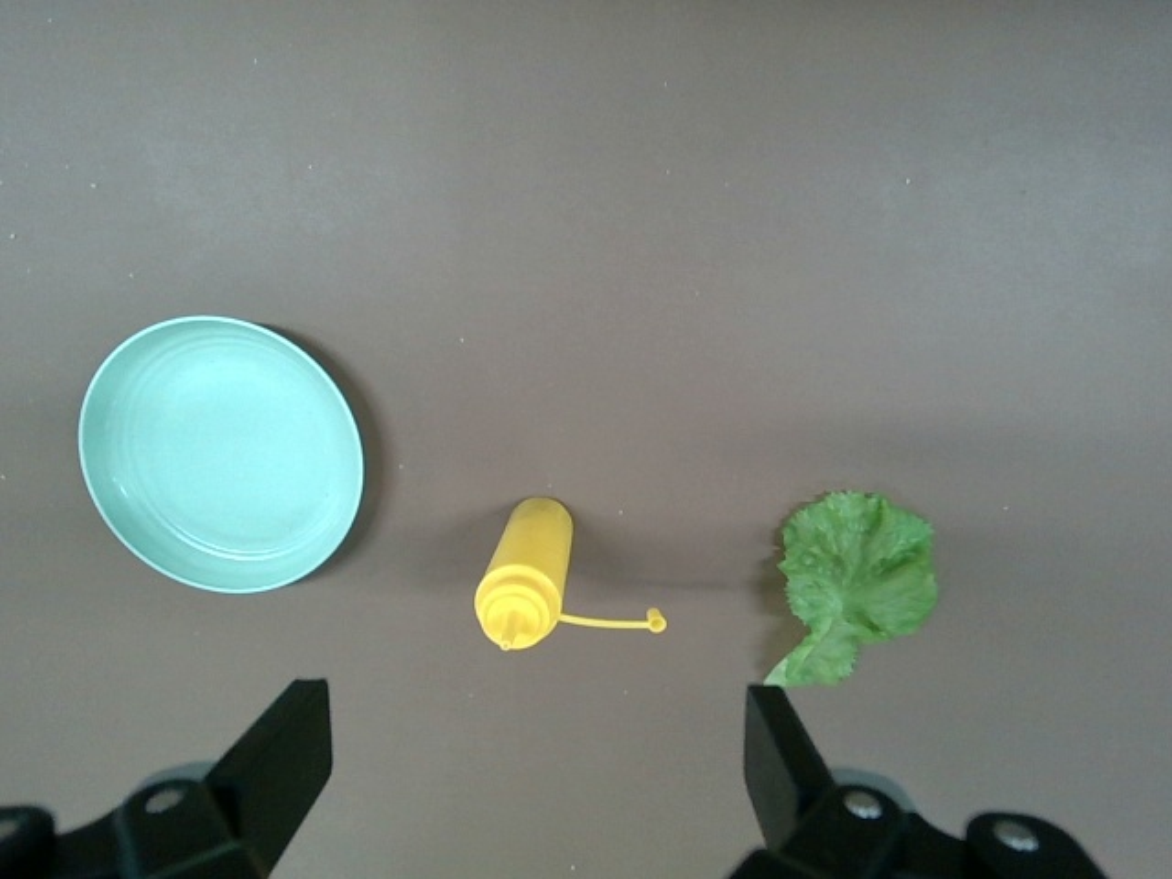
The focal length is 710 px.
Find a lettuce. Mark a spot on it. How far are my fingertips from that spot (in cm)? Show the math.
Where the fingertips would meet: pixel (543, 700), depth ≈ 16.4 cm
Lettuce: pixel (856, 566), depth ≈ 51.5 cm
Forward = object depth - fingertip depth = 51.5 - 16.4 = 35.1 cm
Right of the fingertips ≈ 20.4 cm
Down from the fingertips ≈ 3.1 cm
Straight-line distance = sqrt(forward^2 + right^2 + down^2) = sqrt(35.1^2 + 20.4^2 + 3.1^2) = 40.7 cm
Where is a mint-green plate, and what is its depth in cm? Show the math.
Pixel: (222, 447)
Opposite edges: (81, 455), (361, 455)
Apparent size = 361 - 81 = 280 px
Actual size ≈ 19.4 cm
Depth = focal length * actual size / apparent size = 710 * 19.4 / 280 = 49.2 cm
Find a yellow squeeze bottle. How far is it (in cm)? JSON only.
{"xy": [522, 586], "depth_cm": 37.4}
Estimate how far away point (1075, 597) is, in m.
0.528
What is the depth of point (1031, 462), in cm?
50.6
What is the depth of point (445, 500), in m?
0.518
